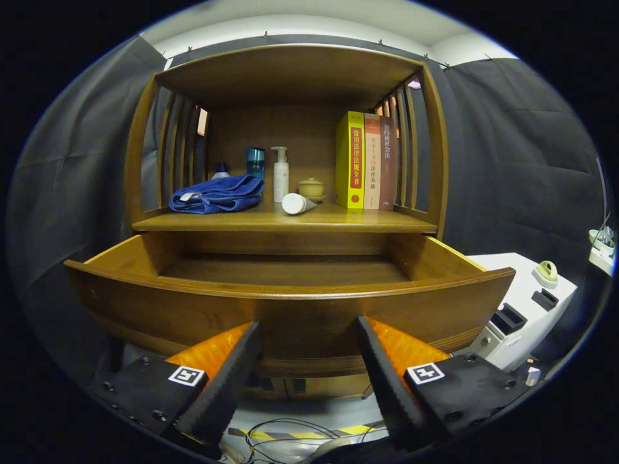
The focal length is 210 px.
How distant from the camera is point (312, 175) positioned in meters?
0.610

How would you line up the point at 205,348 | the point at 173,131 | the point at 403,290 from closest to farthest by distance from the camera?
the point at 205,348 < the point at 403,290 < the point at 173,131

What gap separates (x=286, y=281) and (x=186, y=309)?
244 millimetres

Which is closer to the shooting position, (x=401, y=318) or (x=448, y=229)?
(x=401, y=318)

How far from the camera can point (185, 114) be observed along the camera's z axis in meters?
0.398

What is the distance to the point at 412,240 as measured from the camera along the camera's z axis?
349 mm

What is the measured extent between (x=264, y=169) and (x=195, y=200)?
0.281 meters

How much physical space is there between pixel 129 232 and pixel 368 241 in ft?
1.658

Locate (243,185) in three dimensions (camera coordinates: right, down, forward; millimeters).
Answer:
(-147, -119, 446)

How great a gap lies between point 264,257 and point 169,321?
1.115 ft

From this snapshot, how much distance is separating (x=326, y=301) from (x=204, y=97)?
0.638m

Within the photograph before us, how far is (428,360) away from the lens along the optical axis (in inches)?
2.88

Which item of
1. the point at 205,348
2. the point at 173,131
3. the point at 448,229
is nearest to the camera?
the point at 205,348

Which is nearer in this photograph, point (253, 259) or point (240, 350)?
point (240, 350)

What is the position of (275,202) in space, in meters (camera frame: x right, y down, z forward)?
(-0.099, -0.099, 0.596)

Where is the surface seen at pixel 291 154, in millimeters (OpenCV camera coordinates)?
(-53, -266, 591)

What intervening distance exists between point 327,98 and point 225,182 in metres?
0.399

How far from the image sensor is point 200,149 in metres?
0.531

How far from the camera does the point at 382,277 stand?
0.377 m

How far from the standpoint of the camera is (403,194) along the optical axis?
43.6 cm

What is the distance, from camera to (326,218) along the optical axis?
1.107ft

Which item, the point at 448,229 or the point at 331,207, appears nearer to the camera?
the point at 331,207

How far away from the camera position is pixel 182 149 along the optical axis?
0.435 metres
